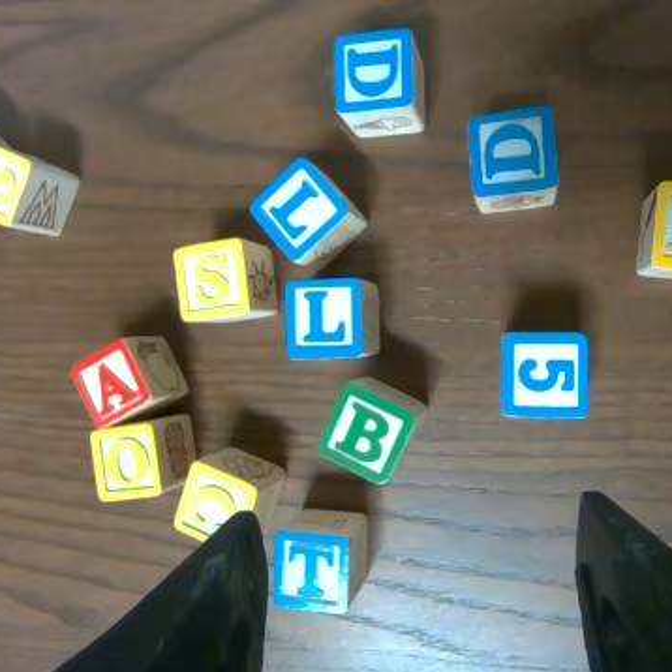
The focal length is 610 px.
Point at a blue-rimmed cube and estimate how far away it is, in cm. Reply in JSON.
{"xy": [545, 357], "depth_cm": 21.5}
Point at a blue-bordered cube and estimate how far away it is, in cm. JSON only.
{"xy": [511, 137], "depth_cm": 21.8}
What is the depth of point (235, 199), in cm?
27.1
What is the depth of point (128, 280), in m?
0.281
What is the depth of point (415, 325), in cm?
25.5
